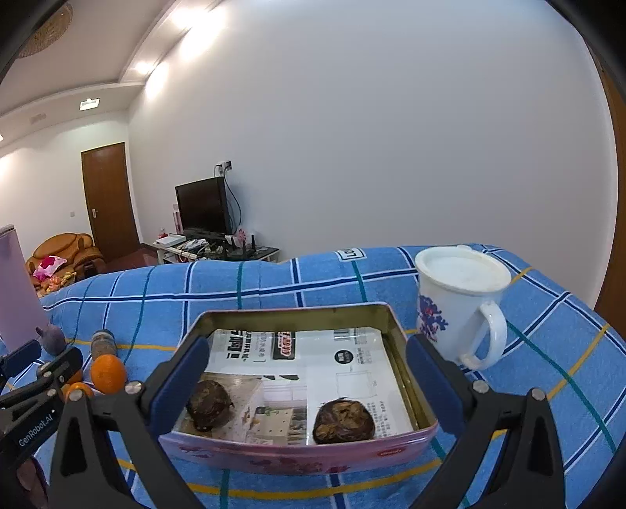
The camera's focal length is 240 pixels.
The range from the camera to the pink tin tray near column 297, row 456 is 10 centimetres.
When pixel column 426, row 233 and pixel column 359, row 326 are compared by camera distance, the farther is pixel column 426, row 233.
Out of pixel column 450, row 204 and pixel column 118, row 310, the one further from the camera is pixel column 450, row 204.
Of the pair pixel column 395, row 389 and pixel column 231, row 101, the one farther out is pixel column 231, row 101.
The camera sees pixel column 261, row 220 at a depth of 166 centimetres.
